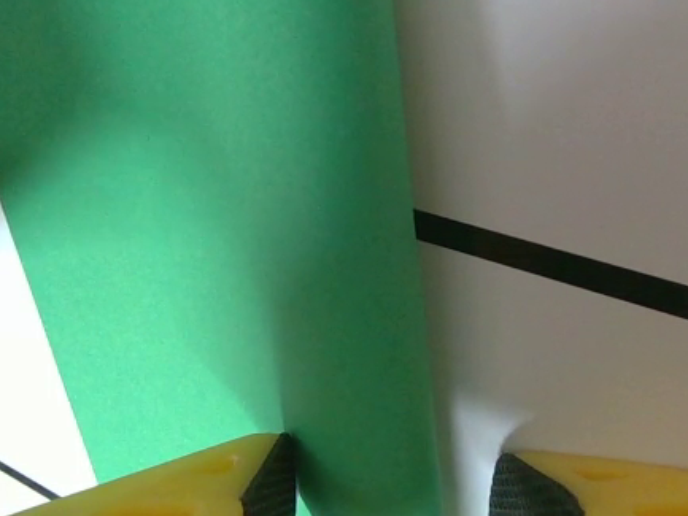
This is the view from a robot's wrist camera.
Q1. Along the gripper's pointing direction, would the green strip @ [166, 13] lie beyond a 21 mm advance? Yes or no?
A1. no

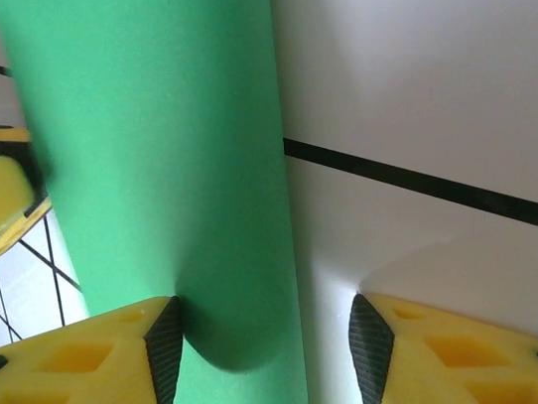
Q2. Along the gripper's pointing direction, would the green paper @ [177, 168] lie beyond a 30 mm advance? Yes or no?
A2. no

